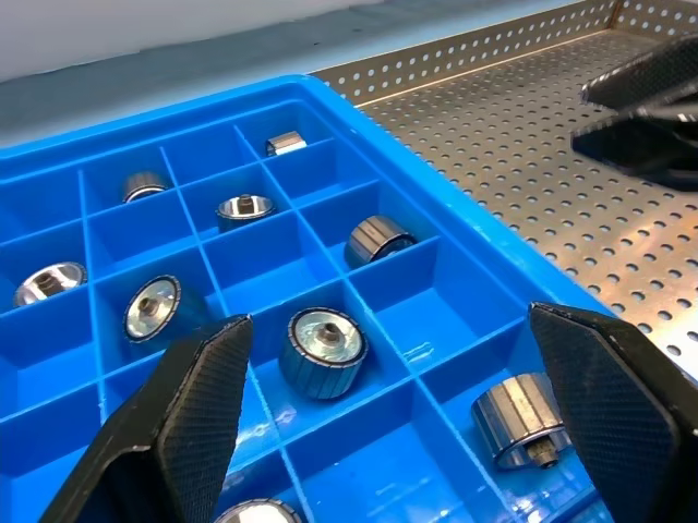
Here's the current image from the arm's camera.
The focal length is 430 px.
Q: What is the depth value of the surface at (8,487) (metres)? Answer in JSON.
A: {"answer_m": 0.169}
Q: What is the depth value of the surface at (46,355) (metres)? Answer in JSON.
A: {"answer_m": 0.211}
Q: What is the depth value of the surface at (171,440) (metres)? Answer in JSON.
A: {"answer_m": 0.062}
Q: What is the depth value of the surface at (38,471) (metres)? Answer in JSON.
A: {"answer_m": 0.175}
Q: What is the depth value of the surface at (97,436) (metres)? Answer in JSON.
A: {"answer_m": 0.061}
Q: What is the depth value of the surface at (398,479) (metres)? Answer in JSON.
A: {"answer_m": 0.177}
